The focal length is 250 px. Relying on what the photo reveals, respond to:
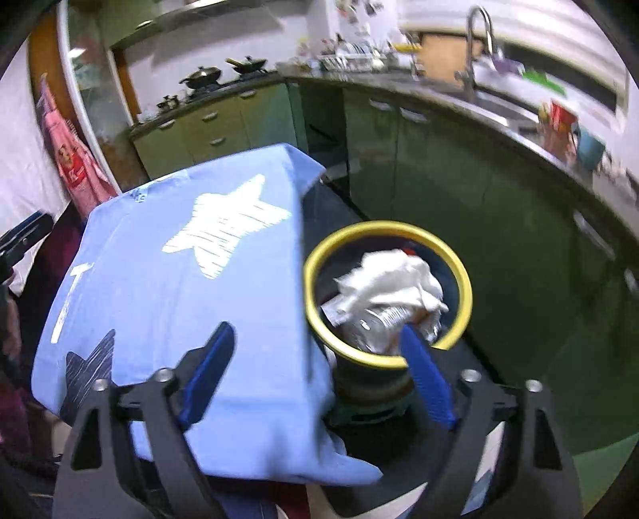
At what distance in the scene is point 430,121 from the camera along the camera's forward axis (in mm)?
595

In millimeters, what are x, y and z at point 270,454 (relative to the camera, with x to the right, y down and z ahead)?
(-39, 162, 157)

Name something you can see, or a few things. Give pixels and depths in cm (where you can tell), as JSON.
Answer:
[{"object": "clear plastic bottle", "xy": [376, 323]}, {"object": "green kitchen counter", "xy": [439, 92], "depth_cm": 63.5}, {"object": "yellow-rimmed bin", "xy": [316, 256], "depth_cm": 35.6}]

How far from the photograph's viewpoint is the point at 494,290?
62.0 centimetres

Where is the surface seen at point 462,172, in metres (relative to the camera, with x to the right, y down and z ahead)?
(0.417, -0.256, 0.580)

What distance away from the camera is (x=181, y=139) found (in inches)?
58.94

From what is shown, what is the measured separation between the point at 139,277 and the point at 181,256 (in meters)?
0.09

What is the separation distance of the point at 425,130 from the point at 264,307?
0.71m

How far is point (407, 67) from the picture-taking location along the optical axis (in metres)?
1.07

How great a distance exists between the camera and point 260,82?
143.5cm

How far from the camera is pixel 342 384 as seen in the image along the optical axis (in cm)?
48.8

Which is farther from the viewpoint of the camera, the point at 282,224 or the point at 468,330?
the point at 468,330

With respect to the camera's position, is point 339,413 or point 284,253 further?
point 339,413

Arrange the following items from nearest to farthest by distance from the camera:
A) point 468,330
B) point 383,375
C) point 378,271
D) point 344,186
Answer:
1. point 378,271
2. point 383,375
3. point 468,330
4. point 344,186

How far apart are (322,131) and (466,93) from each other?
2.965 ft

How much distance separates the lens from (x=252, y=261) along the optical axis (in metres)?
0.31

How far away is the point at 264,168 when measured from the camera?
453 mm

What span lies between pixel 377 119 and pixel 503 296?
0.78 m
